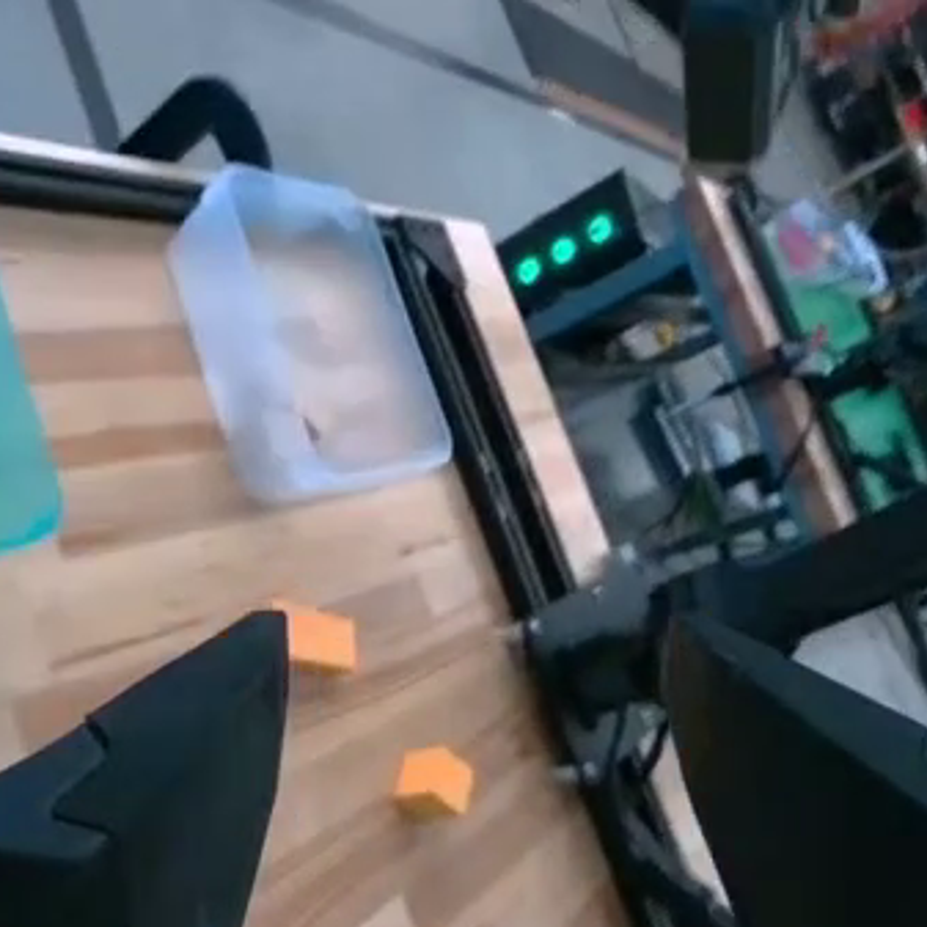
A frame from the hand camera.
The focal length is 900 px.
[request] How much farther forward along the approach axis is the orange block at (x=433, y=793) than the fingertips?
(1) 314 millimetres
(2) 175 millimetres
(3) 563 millimetres
[reply] 1
[request] In the gripper's own frame, what's the up/down move from the current aim to the orange block at (x=433, y=793)?
(1) down by 265 millimetres
(2) up by 265 millimetres
[reply] 1
